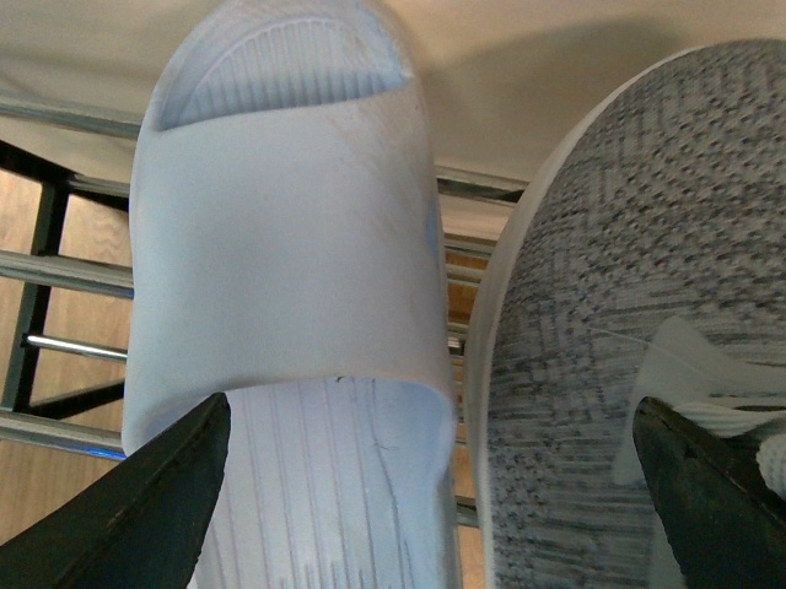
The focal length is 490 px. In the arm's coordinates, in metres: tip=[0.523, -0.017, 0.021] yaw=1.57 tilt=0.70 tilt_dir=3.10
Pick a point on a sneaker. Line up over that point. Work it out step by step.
Sneaker: pixel (602, 319)
Going straight down, the gripper lands at: (416, 403)
Gap right in the picture ≈ 0.039 m
Gap up in the picture ≈ 0.020 m
Picture right, in the arm's axes = (cos(yaw), sin(yaw)) = (cos(1.57), sin(1.57)) = (0.001, 1.000)
Picture up, in the arm's axes = (-sin(yaw), cos(yaw)) = (-1.000, 0.001)
Move = gap right · picture right + gap up · picture up = 0.039 · (0.001, 1.000) + 0.020 · (-1.000, 0.001) = (-0.020, 0.039) m
Target = tip + move = (0.523, -0.017) + (-0.020, 0.039) = (0.503, 0.022) m
Distance to move = √((-0.020)² + 0.039²) = 0.044 m
Lined up already (within 0.02 m)? 0.044 ≥ 0.02, so no
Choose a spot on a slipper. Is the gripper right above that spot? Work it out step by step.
Slipper: pixel (289, 234)
Going straight down, the gripper lands at: (416, 403)
Gap right in the picture ≈ -0.033 m
Gap up in the picture ≈ 0.041 m
Picture right, in the arm's axes = (cos(yaw), sin(yaw)) = (cos(1.57), sin(1.57)) = (0.001, 1.000)
Picture up, in the arm's axes = (-sin(yaw), cos(yaw)) = (-1.000, 0.001)
Move = gap right · picture right + gap up · picture up = -0.033 · (0.001, 1.000) + 0.041 · (-1.000, 0.001) = (-0.041, -0.033) m
Target = tip + move = (0.523, -0.017) + (-0.041, -0.033) = (0.482, -0.050) m
Distance to move = √((-0.041)² + (-0.033)²) = 0.053 m
Lined up (within 0.02 m)? 0.053 ≥ 0.02, so no
